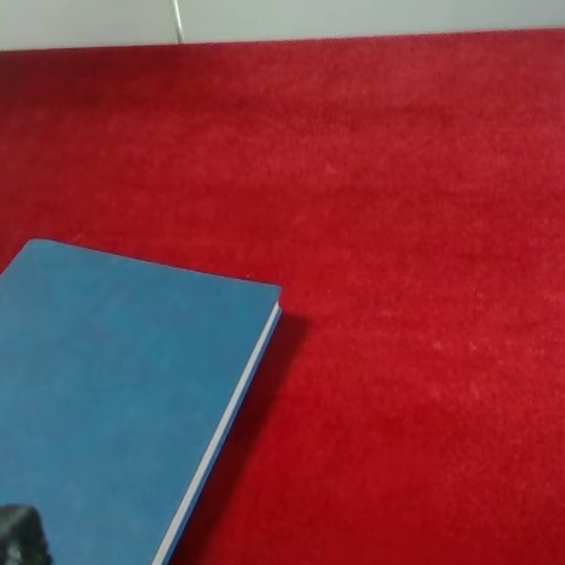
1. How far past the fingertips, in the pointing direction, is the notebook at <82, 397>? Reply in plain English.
Estimated 28.4 centimetres.
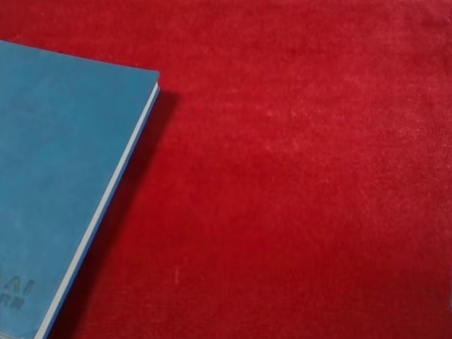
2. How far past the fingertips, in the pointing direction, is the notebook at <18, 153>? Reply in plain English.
Estimated 28.2 centimetres.
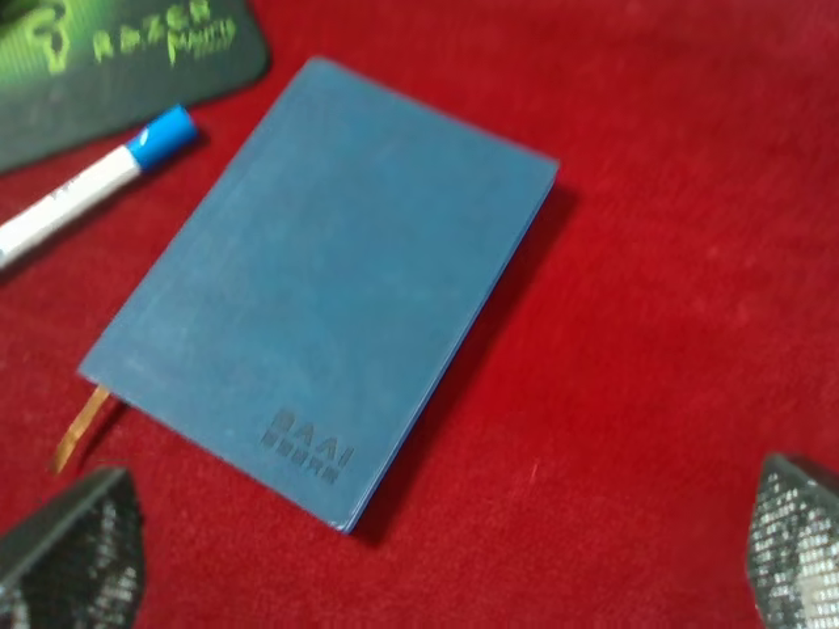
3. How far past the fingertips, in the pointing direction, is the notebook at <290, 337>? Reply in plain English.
Estimated 25.6 centimetres.
